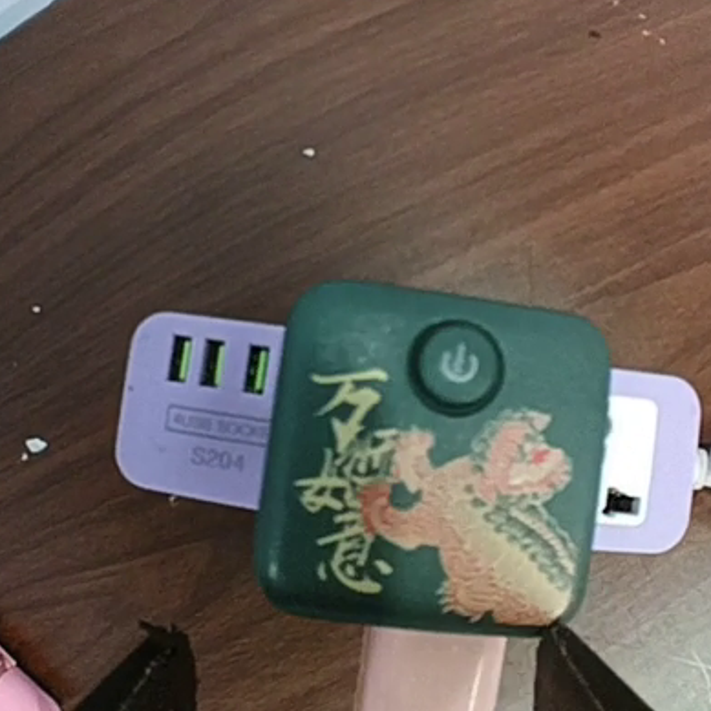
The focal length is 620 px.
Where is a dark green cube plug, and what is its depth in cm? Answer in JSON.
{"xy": [437, 434], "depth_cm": 9.3}
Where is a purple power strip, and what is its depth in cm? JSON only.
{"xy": [192, 434], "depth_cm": 15.7}
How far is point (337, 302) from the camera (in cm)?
9.9
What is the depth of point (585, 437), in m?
0.095
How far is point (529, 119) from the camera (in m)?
0.198
